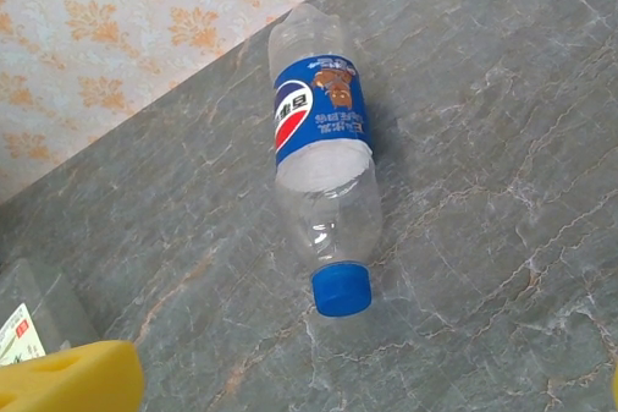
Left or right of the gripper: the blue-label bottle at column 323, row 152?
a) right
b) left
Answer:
b)
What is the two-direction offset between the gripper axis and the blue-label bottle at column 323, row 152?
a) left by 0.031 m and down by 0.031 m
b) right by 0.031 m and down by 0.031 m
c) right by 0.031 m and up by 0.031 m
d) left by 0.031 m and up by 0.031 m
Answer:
a)
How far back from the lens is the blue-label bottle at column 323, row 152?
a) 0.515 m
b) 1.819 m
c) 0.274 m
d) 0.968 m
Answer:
c)
